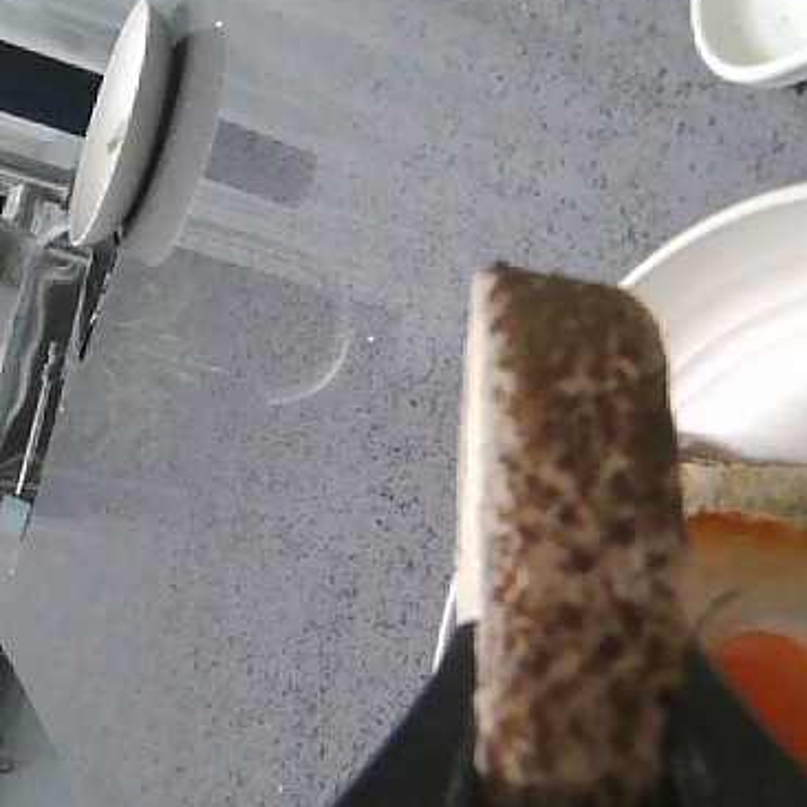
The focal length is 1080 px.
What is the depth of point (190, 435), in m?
0.60
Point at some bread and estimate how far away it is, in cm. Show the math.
Pixel: (572, 503)
Edges: (482, 612), (678, 607)
Size in the image = sqrt((678 - 482)**2 + (612 - 607)**2) = 196 px
Real size ~ 1.6 cm
Depth = focal length * real size / size in the image = 1080 * 1.6 / 196 = 8.8 cm
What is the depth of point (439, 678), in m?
0.10
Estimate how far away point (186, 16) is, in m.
0.94
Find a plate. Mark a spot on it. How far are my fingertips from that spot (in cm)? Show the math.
Where the fingertips would meet: at (585, 698), depth ~ 11.7 cm
Plate: at (140, 117), depth ~ 87.4 cm
Ahead = object depth - fingertip depth = 87.4 - 11.7 = 75.7 cm
Right of the fingertips ~ -33.7 cm
Down from the fingertips ~ -25.8 cm
Total distance = sqrt(ahead**2 + right**2 + down**2) = sqrt(75.7**2 + (-33.7)**2 + (-25.8)**2) = 86.8 cm
